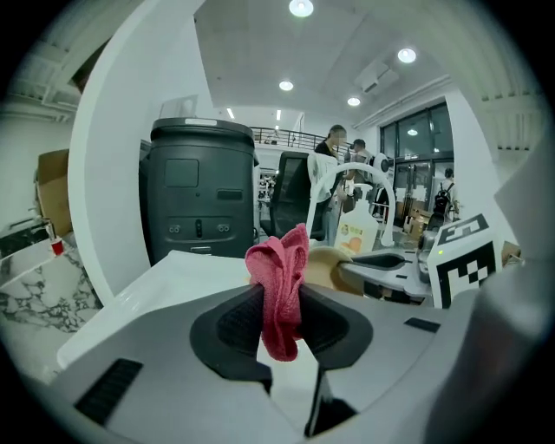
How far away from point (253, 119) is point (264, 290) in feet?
22.30

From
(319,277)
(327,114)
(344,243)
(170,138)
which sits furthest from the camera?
(327,114)

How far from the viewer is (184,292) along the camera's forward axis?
0.30m

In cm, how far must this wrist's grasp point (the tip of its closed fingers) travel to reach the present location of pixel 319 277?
10.2

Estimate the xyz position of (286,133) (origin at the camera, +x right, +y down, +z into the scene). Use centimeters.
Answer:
(38.6, -403.4, 533.2)

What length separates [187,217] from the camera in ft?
1.74

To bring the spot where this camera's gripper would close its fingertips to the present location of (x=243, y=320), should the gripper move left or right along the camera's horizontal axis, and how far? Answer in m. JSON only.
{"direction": "left", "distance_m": 0.032}

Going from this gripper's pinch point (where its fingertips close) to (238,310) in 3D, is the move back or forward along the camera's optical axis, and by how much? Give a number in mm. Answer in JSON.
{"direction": "back", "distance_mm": 39}

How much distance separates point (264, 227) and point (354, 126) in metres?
7.58

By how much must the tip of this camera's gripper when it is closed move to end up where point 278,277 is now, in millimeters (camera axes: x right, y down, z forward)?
(-7, -7, -7)

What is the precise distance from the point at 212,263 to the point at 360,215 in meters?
0.48

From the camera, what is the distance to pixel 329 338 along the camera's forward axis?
65mm

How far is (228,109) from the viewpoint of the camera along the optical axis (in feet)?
14.95

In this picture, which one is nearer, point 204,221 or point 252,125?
point 204,221

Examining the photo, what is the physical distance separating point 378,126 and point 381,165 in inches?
252.54

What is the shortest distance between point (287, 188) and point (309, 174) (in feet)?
0.56

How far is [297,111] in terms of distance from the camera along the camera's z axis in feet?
16.17

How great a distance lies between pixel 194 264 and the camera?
1.277ft

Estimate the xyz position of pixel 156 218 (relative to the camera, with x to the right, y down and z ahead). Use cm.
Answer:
(-56.6, -1.0, 48.1)

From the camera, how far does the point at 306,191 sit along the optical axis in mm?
873

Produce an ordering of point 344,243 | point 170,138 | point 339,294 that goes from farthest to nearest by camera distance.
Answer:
point 170,138 > point 344,243 > point 339,294

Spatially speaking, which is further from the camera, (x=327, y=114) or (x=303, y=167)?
(x=327, y=114)

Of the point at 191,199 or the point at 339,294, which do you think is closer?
the point at 339,294

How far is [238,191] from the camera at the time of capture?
23.97 inches

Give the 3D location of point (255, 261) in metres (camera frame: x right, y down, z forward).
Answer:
(-0.020, 0.035, 0.110)

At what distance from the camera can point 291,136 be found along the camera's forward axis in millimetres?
5374

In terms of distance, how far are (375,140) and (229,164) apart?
7.76m
